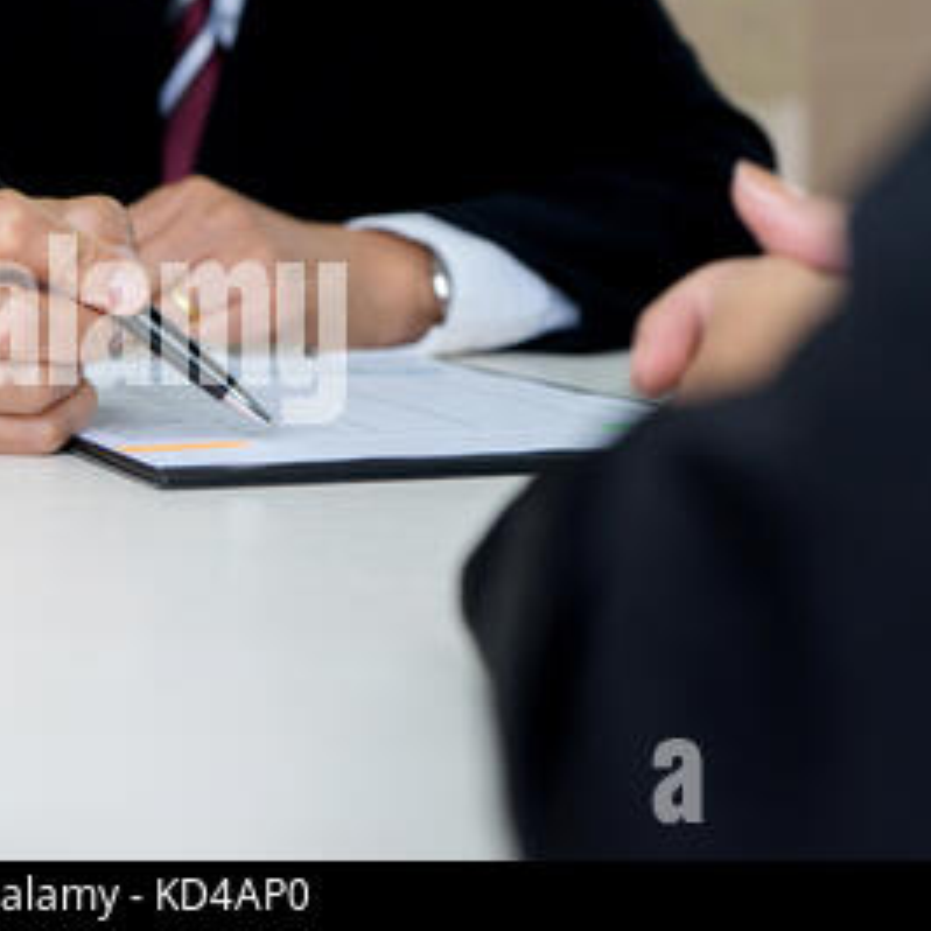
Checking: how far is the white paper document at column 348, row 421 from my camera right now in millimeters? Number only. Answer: 754
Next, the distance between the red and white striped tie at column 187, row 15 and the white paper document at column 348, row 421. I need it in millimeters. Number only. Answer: 402
